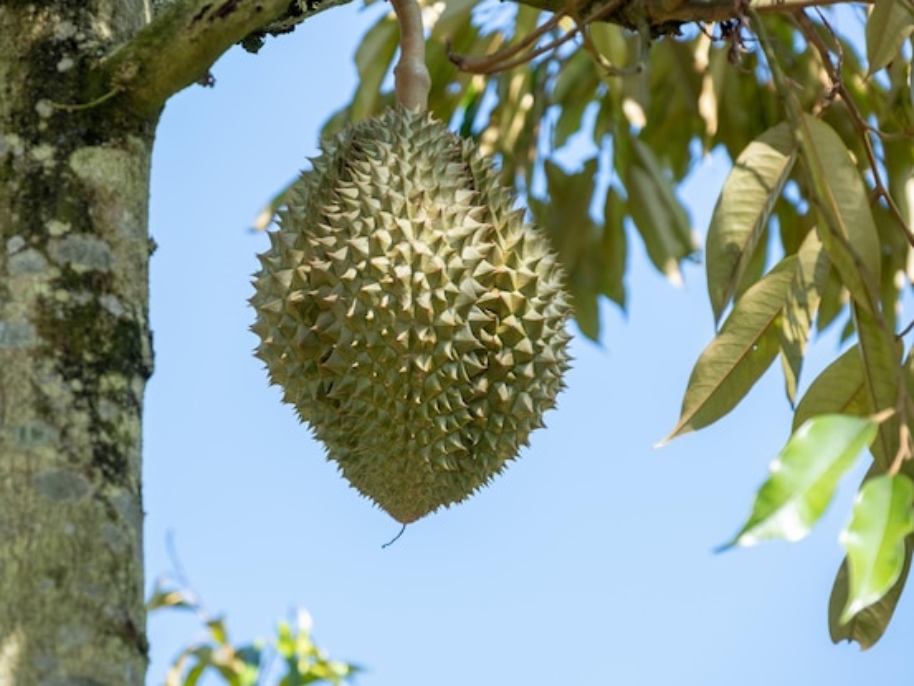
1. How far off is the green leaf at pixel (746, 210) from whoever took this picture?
4.5 ft.
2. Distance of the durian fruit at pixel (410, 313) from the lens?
4.6 ft.
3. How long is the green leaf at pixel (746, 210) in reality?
0.4 ft.
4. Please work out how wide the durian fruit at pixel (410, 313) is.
0.6 ft.
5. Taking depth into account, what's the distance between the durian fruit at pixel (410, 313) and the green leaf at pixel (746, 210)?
0.7 ft.
